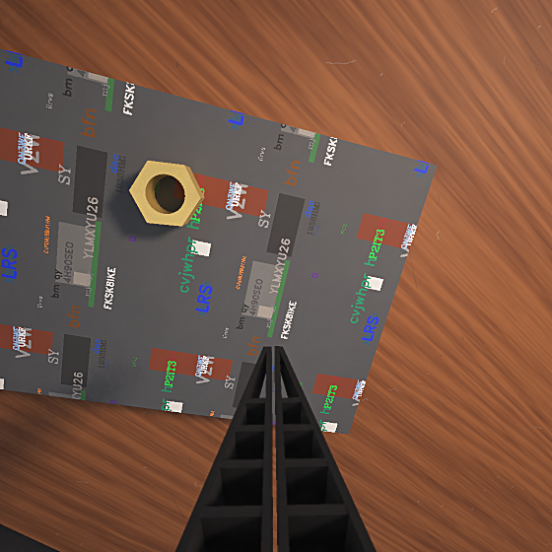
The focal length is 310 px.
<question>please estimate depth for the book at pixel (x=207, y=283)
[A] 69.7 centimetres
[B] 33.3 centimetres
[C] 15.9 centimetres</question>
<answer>C</answer>
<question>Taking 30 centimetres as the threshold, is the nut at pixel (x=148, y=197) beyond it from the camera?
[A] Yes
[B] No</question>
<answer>B</answer>
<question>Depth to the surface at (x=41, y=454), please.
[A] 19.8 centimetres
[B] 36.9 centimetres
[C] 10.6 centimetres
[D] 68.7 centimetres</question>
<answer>A</answer>
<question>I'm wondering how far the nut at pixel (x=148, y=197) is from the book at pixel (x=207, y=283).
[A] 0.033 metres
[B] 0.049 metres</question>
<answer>B</answer>
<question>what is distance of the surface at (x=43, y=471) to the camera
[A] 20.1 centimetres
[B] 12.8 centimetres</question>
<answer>A</answer>
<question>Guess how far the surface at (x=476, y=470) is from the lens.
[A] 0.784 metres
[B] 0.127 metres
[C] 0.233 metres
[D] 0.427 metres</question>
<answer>C</answer>
